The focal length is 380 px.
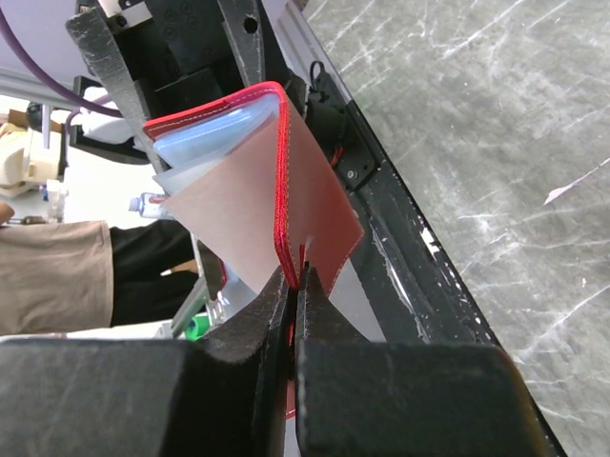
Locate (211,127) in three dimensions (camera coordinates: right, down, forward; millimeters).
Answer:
(-41, -41, 152)

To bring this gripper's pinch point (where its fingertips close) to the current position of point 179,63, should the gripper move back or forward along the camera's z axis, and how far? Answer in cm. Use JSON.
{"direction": "forward", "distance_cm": 7.3}

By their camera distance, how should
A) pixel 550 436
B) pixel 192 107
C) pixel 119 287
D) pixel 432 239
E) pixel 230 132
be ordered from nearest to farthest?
1. pixel 230 132
2. pixel 192 107
3. pixel 550 436
4. pixel 432 239
5. pixel 119 287

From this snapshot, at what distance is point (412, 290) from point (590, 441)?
19.4 cm

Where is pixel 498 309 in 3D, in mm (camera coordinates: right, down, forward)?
(174, 78, 347)

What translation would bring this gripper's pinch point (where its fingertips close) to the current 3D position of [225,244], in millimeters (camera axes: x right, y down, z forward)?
(-32, -11, 11)

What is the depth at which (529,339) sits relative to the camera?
0.324m

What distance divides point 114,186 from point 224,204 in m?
2.621

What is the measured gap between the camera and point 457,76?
39.4cm

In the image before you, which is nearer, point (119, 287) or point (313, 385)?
point (313, 385)

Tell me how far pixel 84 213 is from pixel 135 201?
193.2 cm

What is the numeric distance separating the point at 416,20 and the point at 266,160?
39.2 centimetres

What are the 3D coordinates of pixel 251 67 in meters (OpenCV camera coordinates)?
(-0.032, -0.083, 0.195)

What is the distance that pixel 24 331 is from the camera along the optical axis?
1.150m

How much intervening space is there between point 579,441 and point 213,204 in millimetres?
337

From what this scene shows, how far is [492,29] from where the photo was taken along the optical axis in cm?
36.8

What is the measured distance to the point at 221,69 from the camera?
23.0 cm

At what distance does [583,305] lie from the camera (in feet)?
0.966

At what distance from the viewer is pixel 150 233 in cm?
137.4

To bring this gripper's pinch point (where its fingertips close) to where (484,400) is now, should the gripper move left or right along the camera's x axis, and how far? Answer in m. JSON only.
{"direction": "right", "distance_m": 0.019}

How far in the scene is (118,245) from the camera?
129.8cm

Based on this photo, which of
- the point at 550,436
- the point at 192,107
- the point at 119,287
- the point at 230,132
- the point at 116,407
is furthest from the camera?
the point at 119,287

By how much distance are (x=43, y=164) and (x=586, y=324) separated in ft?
9.897

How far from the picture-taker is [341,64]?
544 millimetres

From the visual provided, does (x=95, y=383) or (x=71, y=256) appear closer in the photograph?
(x=95, y=383)

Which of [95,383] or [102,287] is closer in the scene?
[95,383]

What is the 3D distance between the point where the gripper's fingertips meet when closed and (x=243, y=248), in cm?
2.8
